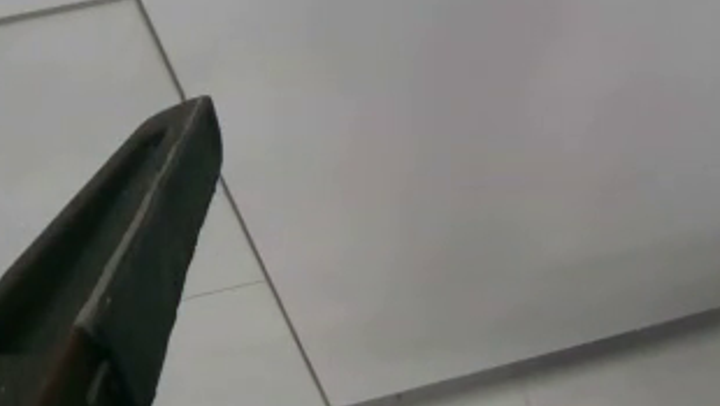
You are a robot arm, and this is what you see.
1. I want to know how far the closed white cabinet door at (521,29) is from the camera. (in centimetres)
33.7 centimetres
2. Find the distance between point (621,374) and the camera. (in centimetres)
73.3 centimetres
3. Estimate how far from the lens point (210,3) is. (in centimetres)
29.6 centimetres
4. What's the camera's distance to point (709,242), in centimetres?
55.3 centimetres
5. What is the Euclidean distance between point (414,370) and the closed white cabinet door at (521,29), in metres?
0.352 metres
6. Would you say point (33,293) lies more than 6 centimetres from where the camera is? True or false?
true
